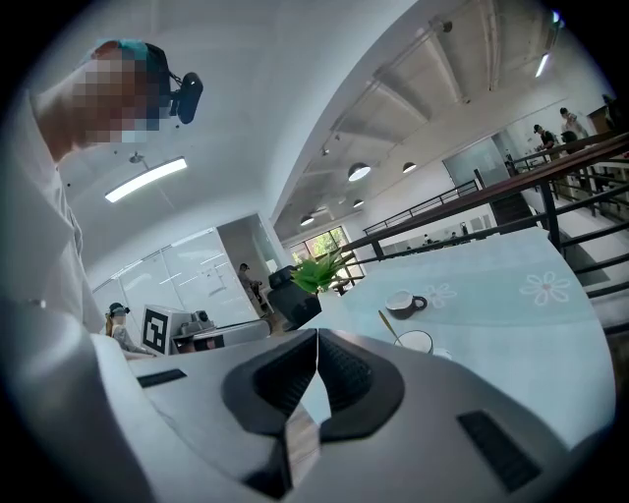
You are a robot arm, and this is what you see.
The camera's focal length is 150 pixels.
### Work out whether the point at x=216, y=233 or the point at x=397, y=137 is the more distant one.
the point at x=397, y=137

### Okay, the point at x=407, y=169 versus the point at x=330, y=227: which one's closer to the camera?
the point at x=407, y=169

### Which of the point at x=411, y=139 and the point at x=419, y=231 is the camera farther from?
the point at x=419, y=231

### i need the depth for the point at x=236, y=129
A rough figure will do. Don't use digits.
one hundred ninety-one centimetres

